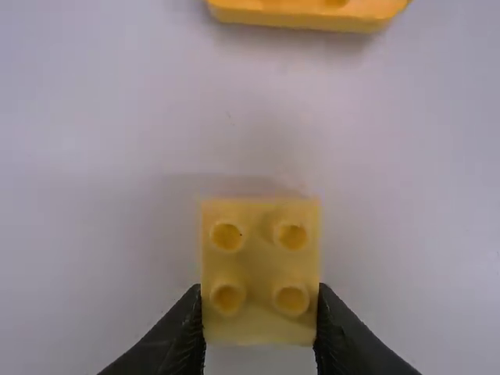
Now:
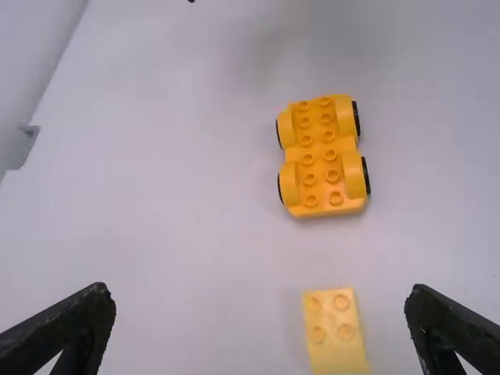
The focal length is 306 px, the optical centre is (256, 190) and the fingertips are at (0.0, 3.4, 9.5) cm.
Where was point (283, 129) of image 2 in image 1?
out of view
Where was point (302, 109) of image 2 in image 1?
out of view
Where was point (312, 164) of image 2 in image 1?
out of view
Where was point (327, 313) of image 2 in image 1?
[255, 253]
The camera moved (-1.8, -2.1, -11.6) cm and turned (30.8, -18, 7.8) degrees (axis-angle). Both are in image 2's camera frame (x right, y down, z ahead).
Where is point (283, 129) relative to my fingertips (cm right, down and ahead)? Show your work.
Match in image 1: out of view, so can't triangulate
Depth ≈ 22.8 cm
Right of the camera = (x − centre x) × depth ÷ focal length = (283 − 256) × 22.8 ÷ 306 = 2.0 cm
Down from the camera = (y − centre y) × depth ÷ focal length = (129 − 190) × 22.8 ÷ 306 = -4.5 cm
Offset = (right, down, depth) − fingertips = (2.0, -4.5, 22.8) − (0.0, 3.4, 9.5) = (2.0, -7.9, 13.3) cm
Between the fingers? no
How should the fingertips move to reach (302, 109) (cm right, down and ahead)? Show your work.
Match in image 1: out of view, so can't triangulate
Depth ≈ 23.6 cm
Right of the camera = (x − centre x) × depth ÷ focal length = (302 − 256) × 23.6 ÷ 306 = 3.5 cm
Down from the camera = (y − centre y) × depth ÷ focal length = (109 − 190) × 23.6 ÷ 306 = -6.2 cm
Offset = (right, down, depth) − fingertips = (3.5, -6.2, 23.6) − (0.0, 3.4, 9.5) = (3.5, -9.6, 14.1) cm
Between the fingers? no
